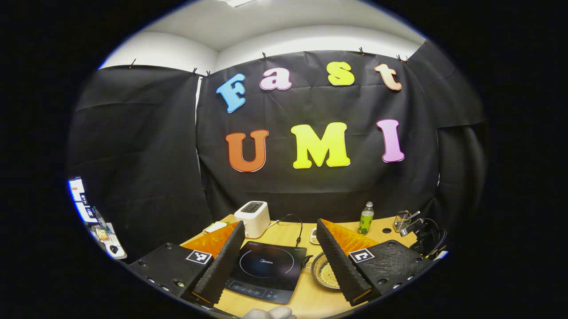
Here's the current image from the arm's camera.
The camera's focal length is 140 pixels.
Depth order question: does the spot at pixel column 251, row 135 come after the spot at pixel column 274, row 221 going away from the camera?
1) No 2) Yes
2
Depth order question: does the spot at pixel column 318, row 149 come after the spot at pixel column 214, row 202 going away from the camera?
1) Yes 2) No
2
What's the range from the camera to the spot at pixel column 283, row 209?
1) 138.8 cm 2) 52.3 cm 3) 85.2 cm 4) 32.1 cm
3
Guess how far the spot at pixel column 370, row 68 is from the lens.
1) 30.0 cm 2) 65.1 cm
2
